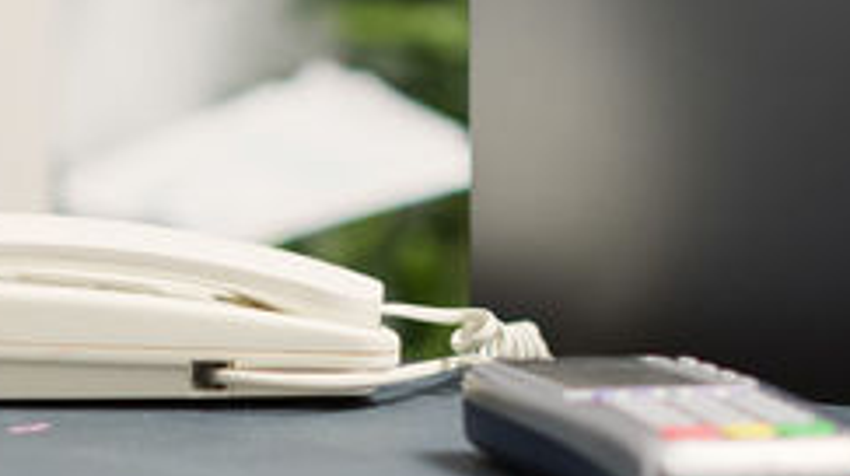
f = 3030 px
Prompt: i need the depth for pixel (757, 215)
Answer in mm. Return JSON.
Response: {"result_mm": 1053}

Prompt: Give the depth of the telephone base seen at (12, 376) relative to the camera. Answer in mm. Return JSON.
Response: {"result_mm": 1018}

Prompt: Which one is less deep in the scene, the white phone cable seen at (463, 351) or the card payment terminal seen at (669, 439)? Return JSON.
Response: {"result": "card payment terminal"}

Prompt: Tell me the distance from the viewpoint to the white desk phone seen at (82, 313). Answer in mm. Return JSON.
Response: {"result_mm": 1013}

Prompt: Checking: how far is pixel (61, 274) from my camera right now? Answer in mm. Return JSON.
Response: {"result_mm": 1026}

